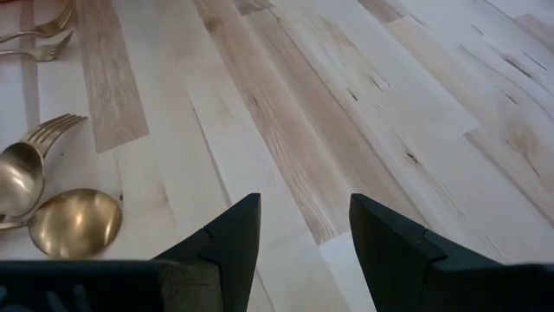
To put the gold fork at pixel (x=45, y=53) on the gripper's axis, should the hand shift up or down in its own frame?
In the gripper frame, the vertical direction toward the gold fork at pixel (x=45, y=53) is up.

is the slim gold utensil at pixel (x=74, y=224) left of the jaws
Yes.

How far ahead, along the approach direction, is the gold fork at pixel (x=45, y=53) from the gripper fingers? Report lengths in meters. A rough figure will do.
The gripper's remaining advance to be level with the gold fork at pixel (x=45, y=53) is 0.22 m.

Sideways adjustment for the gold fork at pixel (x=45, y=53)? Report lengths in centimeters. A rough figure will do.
The TCP must translate sideways to align with the gold fork at pixel (x=45, y=53), by 27 cm to the left.

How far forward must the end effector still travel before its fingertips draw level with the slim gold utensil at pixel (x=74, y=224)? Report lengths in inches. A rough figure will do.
Moving straight along its axis, the tool tip reaches the level of the slim gold utensil at pixel (x=74, y=224) after 3 in.

